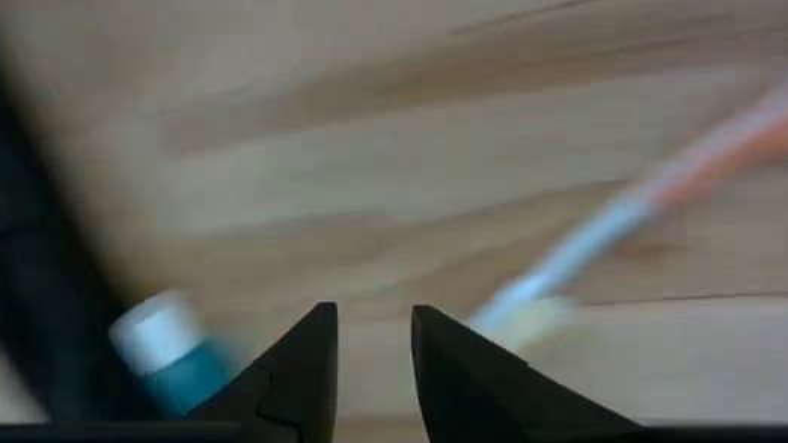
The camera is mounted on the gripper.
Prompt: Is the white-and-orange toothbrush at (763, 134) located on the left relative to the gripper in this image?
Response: No.

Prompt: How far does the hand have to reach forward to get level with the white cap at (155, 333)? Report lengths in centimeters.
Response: It's 6.1 centimeters.

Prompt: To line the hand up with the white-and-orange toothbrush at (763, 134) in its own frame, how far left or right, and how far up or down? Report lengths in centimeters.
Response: You'd move 9.1 centimeters right and 4.0 centimeters up.

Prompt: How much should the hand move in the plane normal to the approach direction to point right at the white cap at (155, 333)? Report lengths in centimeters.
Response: Shift 7.5 centimeters left and 3.9 centimeters down.

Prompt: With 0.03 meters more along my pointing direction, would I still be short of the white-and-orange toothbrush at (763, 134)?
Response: No.

